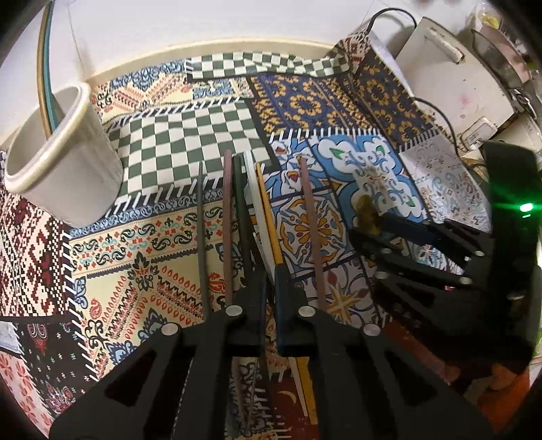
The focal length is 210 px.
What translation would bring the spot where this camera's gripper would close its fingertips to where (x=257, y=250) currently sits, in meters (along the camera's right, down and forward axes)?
(-0.010, -0.011, 0.021)

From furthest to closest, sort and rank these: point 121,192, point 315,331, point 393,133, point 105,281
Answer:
point 393,133 → point 121,192 → point 105,281 → point 315,331

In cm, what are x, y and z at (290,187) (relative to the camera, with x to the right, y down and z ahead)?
(1.6, -2.6, 17.4)

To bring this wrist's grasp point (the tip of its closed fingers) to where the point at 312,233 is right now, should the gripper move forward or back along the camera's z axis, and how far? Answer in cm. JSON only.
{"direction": "forward", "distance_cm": 3.3}

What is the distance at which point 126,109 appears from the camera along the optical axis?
0.571 ft

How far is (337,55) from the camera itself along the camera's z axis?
248 millimetres

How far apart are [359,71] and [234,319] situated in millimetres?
307

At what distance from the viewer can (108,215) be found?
13.5 centimetres

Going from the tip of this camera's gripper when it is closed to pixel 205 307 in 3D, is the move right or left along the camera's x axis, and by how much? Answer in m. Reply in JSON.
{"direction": "left", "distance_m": 0.045}

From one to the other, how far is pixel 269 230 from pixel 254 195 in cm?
3.1

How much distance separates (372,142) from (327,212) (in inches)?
5.16

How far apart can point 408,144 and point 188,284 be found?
0.996 ft

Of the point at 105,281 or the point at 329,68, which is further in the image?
the point at 329,68

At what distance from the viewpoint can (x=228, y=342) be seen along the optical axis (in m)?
0.07

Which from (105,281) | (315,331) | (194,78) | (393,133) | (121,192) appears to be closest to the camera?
(315,331)

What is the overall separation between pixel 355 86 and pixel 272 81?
0.12m

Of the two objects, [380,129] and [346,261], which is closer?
[346,261]

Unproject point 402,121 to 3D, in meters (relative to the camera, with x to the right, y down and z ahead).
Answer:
(0.172, -0.127, 0.213)

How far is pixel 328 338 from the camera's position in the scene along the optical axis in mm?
64

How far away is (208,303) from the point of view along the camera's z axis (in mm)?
131

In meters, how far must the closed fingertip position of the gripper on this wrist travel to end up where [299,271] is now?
0.03

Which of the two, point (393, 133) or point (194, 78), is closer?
point (194, 78)

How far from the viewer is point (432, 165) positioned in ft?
0.68

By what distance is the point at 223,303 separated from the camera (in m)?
0.13

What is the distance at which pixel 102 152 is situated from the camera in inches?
4.22

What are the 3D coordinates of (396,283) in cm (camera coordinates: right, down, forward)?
(6.9, 3.6, 9.7)

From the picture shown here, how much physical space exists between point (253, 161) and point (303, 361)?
16.8cm
